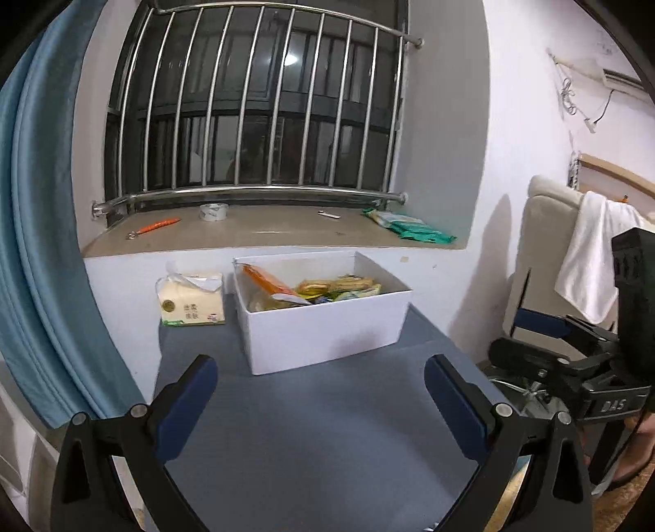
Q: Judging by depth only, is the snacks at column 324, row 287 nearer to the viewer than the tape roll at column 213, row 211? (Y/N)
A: Y
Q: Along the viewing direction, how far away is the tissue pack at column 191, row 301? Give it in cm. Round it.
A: 43 cm
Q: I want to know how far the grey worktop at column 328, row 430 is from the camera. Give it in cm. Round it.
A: 29 cm
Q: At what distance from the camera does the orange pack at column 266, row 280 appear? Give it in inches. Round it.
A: 16 in
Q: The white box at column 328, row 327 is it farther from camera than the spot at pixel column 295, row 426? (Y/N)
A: Y
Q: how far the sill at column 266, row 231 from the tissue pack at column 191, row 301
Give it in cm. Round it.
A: 31 cm
